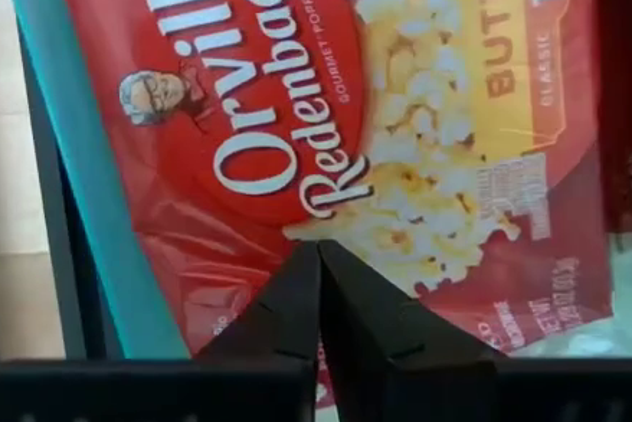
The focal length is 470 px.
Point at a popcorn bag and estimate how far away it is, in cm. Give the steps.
Position in the image: (341, 65)
Opposite edges: (108, 136), (596, 136)
Apparent span = 596 - 108 = 488 px
Physical span ≈ 10.9 cm
Depth = focal length * physical span / apparent span = 470 * 10.9 / 488 = 10.5 cm
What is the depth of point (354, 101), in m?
0.101
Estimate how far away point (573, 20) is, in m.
0.099
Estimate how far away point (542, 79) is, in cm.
10.1
